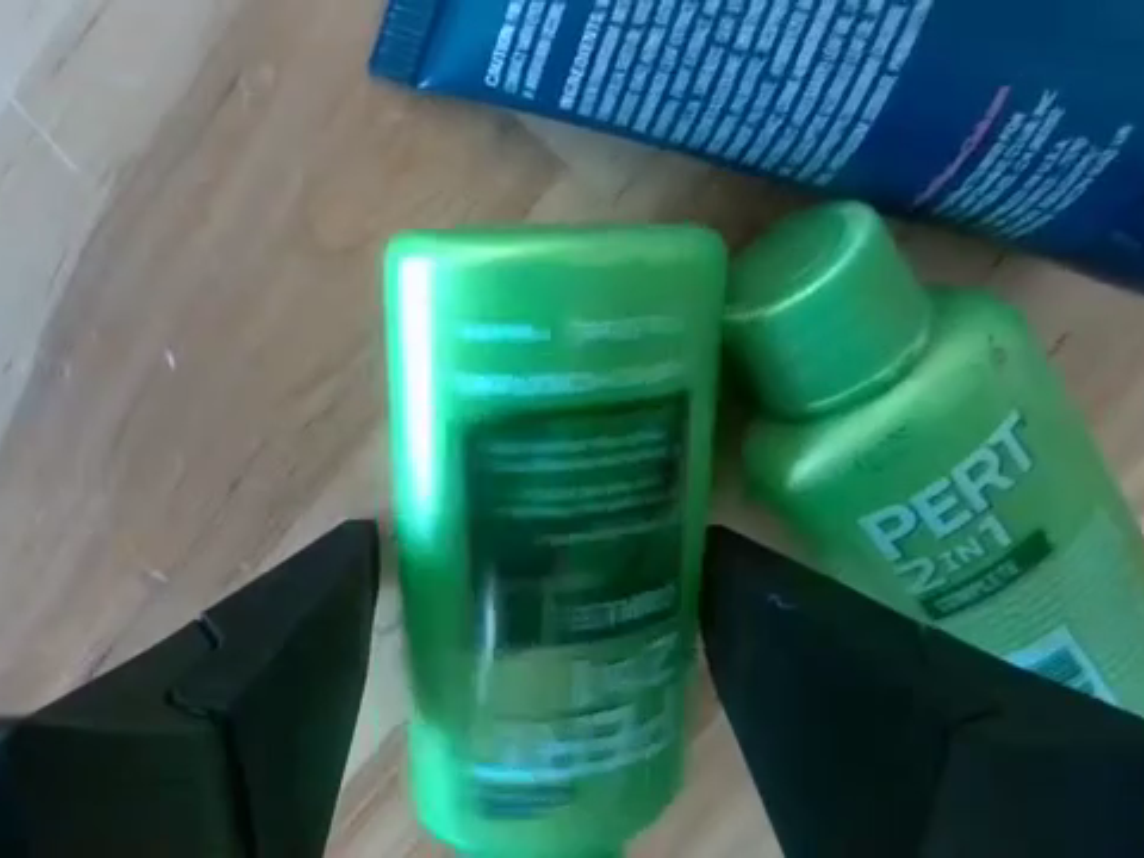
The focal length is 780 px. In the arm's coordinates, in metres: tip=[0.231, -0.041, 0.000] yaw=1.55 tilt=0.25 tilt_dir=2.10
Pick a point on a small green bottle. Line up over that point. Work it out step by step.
Small green bottle: pixel (554, 477)
Going straight down, the gripper lands at: (531, 570)
Error right in the picture: about -0.007 m, ignoring height (the point only appears right of the landing spot because of the viewpoint)
Error up in the picture: about 0.023 m
Picture right, in the arm's axes = (cos(yaw), sin(yaw)) = (cos(1.55), sin(1.55)) = (0.021, 1.000)
Picture up, in the arm's axes = (-sin(yaw), cos(yaw)) = (-1.000, 0.021)
Move = error right * picture right + error up * picture up = -0.007 * (0.021, 1.000) + 0.023 * (-1.000, 0.021) = (-0.023, -0.007) m
Target = tip + move = (0.231, -0.041) + (-0.023, -0.007) = (0.208, -0.048) m
Distance to move = sqrt((-0.023)^2 + (-0.007)^2) = 0.024 m
Already lined up (within 0.02 m)? 0.024 >= 0.02, so no
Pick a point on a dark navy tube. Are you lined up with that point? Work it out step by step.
Dark navy tube: pixel (768, 96)
Going straight down, the gripper lands at: (531, 570)
Error right in the picture: about 0.016 m
Error up in the picture: about 0.058 m
Picture right, in the arm's axes = (cos(yaw), sin(yaw)) = (cos(1.55), sin(1.55)) = (0.021, 1.000)
Picture up, in the arm's axes = (-sin(yaw), cos(yaw)) = (-1.000, 0.021)
Move = error right * picture right + error up * picture up = 0.016 * (0.021, 1.000) + 0.058 * (-1.000, 0.021) = (-0.058, 0.017) m
Target = tip + move = (0.231, -0.041) + (-0.058, 0.017) = (0.173, -0.024) m
Distance to move = sqrt((-0.058)^2 + 0.017^2) = 0.060 m
Lined up (within 0.02 m)? 0.060 >= 0.02, so no
